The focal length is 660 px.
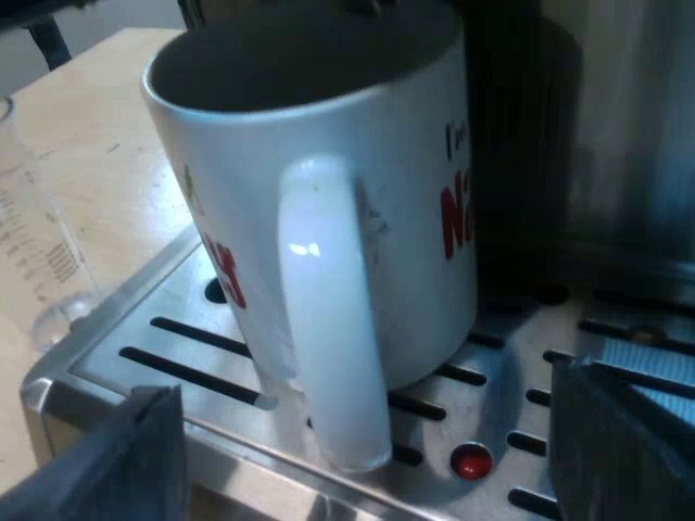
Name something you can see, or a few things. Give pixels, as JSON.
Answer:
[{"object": "measuring glass", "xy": [33, 250]}]

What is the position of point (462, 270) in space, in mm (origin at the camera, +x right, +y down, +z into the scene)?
(30, 0, 188)

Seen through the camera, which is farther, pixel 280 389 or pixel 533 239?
pixel 533 239

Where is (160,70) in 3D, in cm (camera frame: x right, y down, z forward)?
(-5.0, -5.2, 17.1)

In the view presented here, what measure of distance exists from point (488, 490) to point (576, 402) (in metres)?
0.078

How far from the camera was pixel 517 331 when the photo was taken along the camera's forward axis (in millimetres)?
210

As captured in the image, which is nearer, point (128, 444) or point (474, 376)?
point (128, 444)

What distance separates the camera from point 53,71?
2.072ft

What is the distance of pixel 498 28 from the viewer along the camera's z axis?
19.4cm

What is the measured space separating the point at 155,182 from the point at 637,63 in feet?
1.070

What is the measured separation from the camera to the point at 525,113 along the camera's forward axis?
0.687ft

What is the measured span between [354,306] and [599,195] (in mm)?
125

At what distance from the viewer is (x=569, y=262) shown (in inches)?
9.01

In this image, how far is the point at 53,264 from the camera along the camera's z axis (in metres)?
0.300

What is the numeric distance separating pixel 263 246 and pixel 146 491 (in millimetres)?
76

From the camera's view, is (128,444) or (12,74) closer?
(128,444)

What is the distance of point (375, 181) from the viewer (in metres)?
0.148

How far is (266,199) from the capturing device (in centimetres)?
14.9
